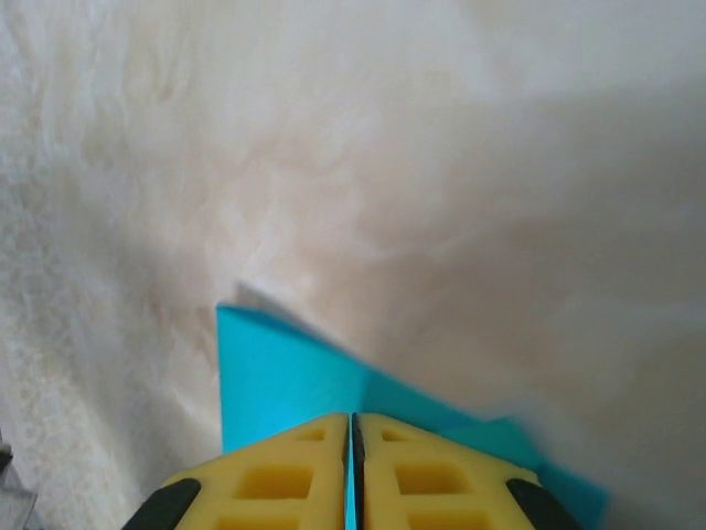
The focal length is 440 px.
> Give me the depth of the surface at (444, 440).
7.6cm
> How much more distant from the viewpoint is the surface at (190, 188) than the surface at (397, 360)?
4.3cm
> Which of these two is further from the camera: the surface at (563, 73), the surface at (23, 224)?
the surface at (23, 224)
> The surface at (397, 360) from the surface at (190, 188), distance?
8.4cm
> If I'm looking through this camera, how far away is the surface at (405, 488)?
7.1cm
> How far is the surface at (405, 488) located from the surface at (444, 440)?
1.1cm
> Estimate the camera's range to the surface at (384, 401).
8.9cm
